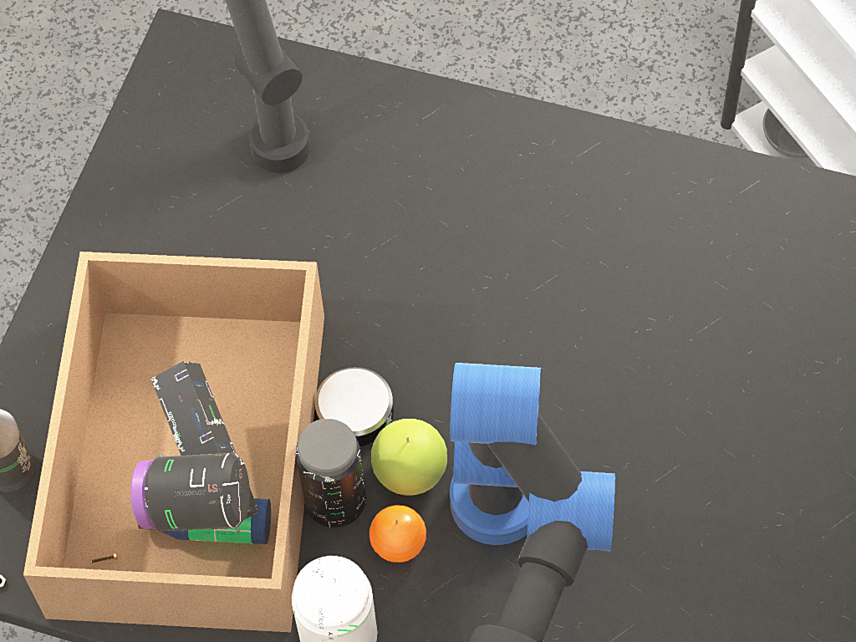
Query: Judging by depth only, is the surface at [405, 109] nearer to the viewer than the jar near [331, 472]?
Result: no
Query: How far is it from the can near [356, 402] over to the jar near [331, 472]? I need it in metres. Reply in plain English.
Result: A straight line from the can near [356, 402] to the jar near [331, 472] would be 0.17 metres long.
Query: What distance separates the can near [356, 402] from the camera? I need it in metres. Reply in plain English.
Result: From the viewpoint of this photo, the can near [356, 402] is 2.26 metres away.
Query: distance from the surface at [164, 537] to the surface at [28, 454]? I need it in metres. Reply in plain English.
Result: Straight-line distance, the surface at [164, 537] to the surface at [28, 454]: 0.17 metres.
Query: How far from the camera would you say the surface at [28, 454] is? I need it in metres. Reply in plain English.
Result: The distance from the camera to the surface at [28, 454] is 2.25 metres.
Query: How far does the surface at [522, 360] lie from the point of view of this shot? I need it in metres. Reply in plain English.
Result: In camera coordinates, the surface at [522, 360] has a depth of 2.32 metres.
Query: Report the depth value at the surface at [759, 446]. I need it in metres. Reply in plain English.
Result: Relative to the camera, the surface at [759, 446] sits at a depth of 2.26 metres.
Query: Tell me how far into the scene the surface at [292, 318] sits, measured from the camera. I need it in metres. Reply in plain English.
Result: The photo places the surface at [292, 318] at a depth of 2.34 metres.
